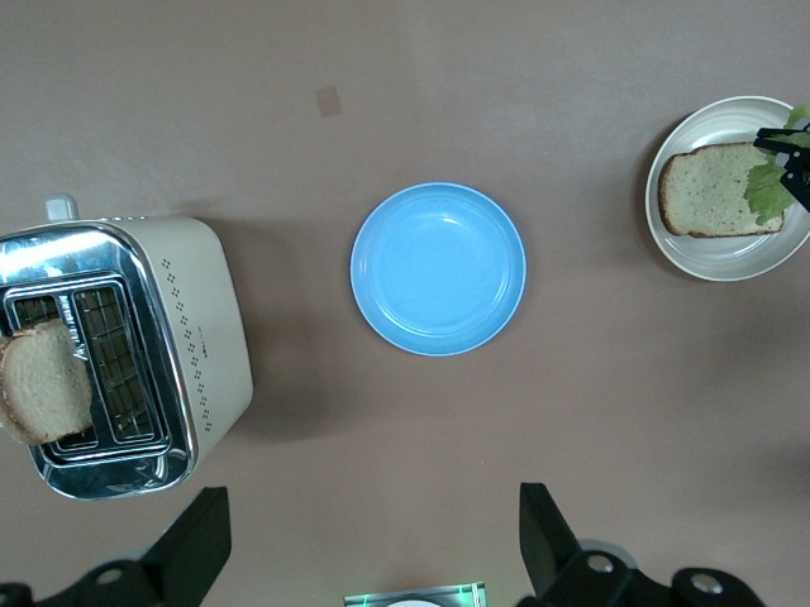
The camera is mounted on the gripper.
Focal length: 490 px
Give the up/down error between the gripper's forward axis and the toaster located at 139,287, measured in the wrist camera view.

up 0.058 m

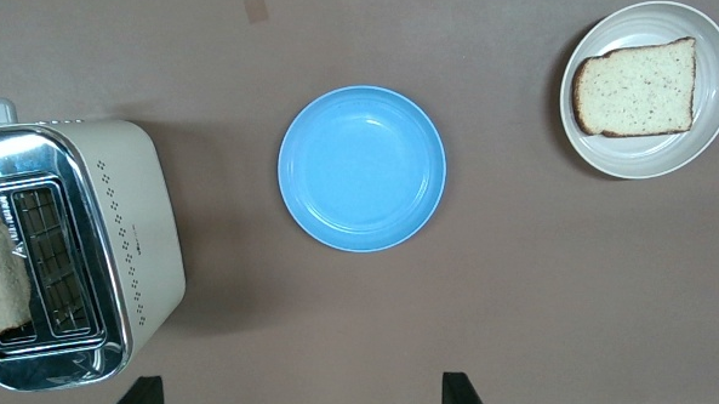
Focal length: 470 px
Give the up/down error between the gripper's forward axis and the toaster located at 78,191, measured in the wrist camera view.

up 0.053 m

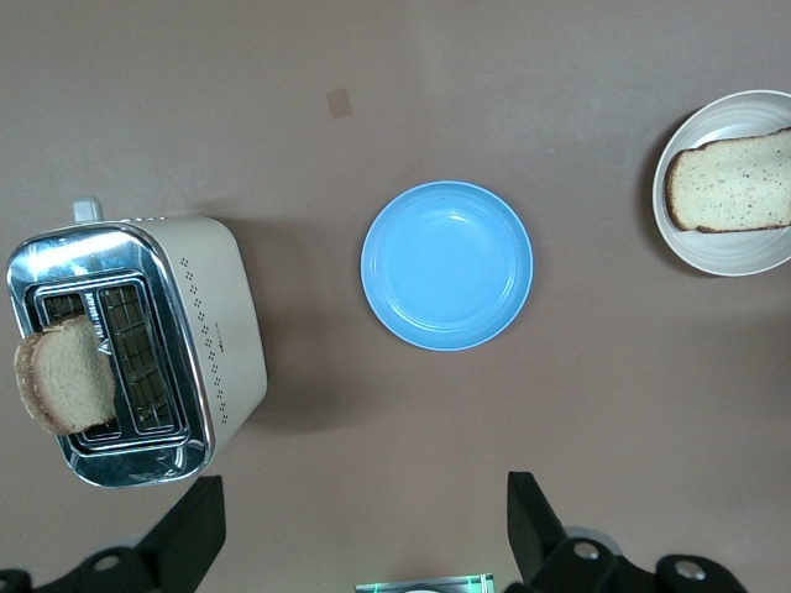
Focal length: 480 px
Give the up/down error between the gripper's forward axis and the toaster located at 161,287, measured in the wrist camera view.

up 0.053 m

